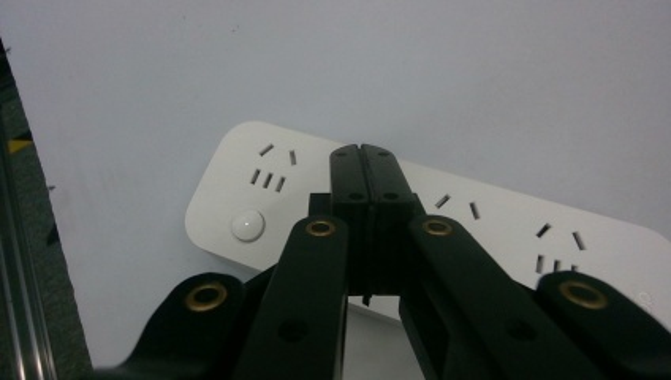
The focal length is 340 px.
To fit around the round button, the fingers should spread 14 millimetres.
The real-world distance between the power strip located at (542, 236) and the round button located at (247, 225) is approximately 125 millimetres.
